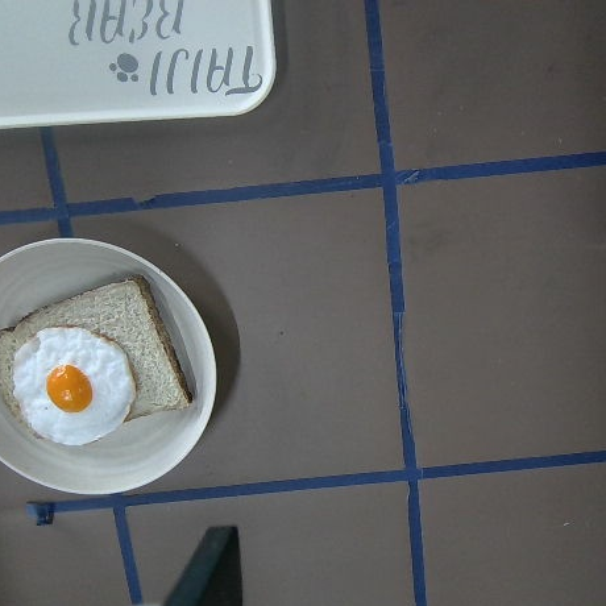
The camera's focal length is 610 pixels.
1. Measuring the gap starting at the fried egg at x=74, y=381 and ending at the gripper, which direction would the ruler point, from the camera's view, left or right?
right
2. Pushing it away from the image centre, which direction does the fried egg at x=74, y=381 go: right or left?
left
